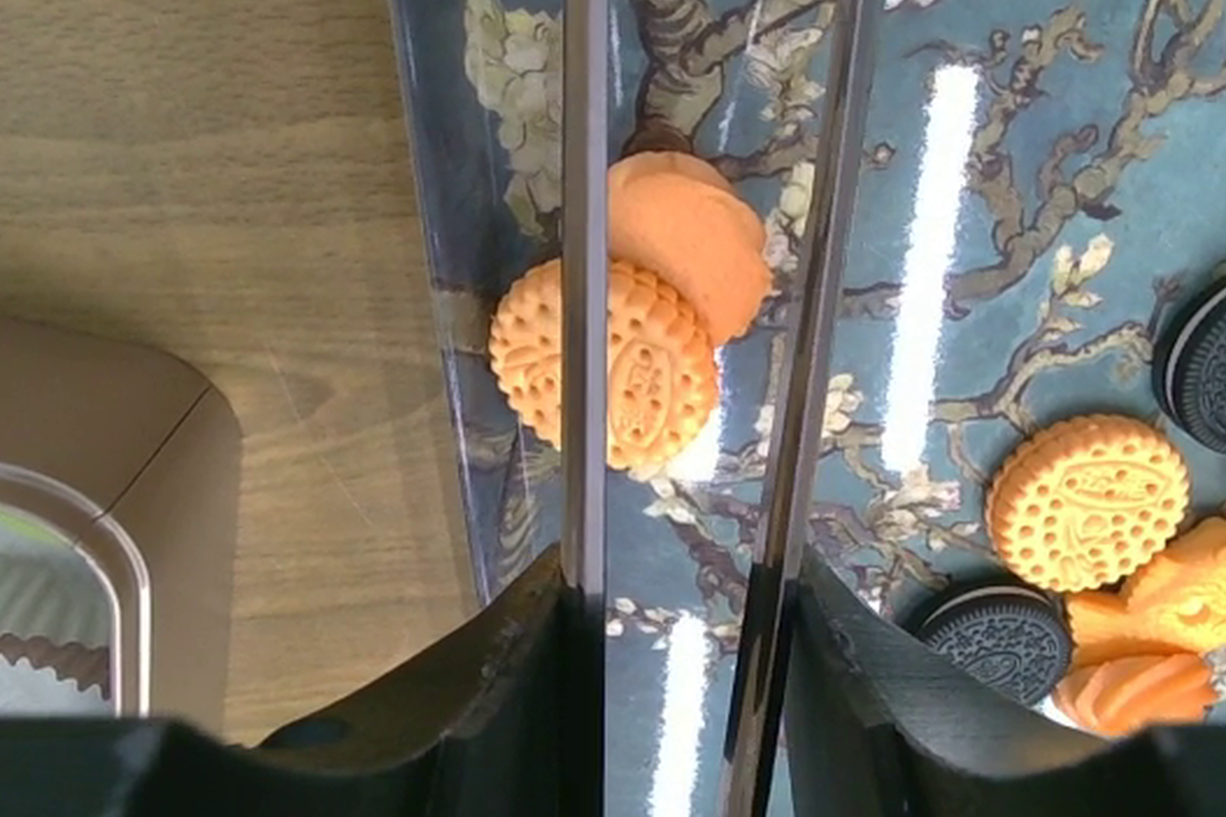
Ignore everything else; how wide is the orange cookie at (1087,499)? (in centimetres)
Best guess: 4.6cm.
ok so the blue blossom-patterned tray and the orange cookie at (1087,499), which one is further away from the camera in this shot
The farther one is the orange cookie.
